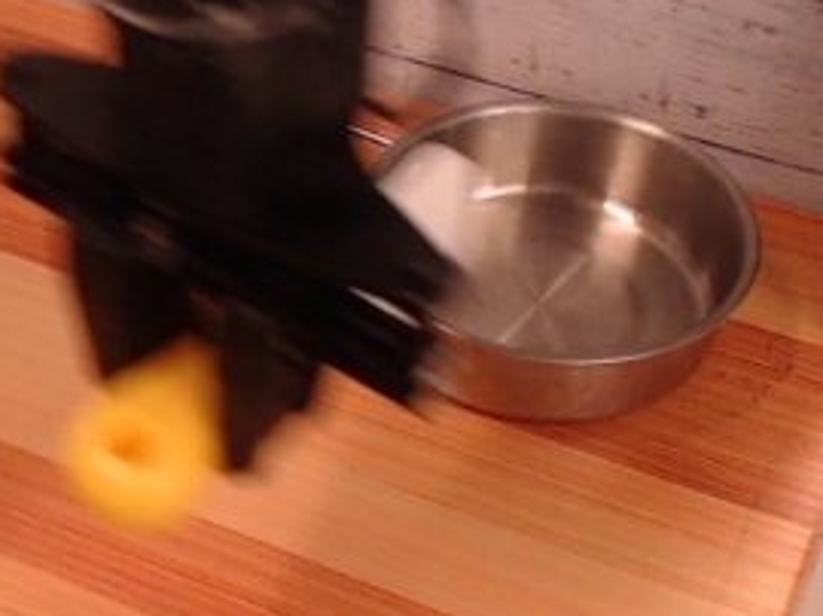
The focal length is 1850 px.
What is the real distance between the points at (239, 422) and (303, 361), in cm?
2.1
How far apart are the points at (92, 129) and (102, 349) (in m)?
0.052
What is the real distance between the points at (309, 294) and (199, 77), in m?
0.050
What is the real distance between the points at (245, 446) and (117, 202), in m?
0.055
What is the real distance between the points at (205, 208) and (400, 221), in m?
0.035
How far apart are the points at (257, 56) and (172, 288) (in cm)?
8.4
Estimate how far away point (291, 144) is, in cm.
33.9
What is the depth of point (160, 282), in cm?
38.3
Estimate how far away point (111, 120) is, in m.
0.356
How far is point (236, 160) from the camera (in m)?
0.326
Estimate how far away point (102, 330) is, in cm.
38.0
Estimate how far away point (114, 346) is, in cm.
38.1
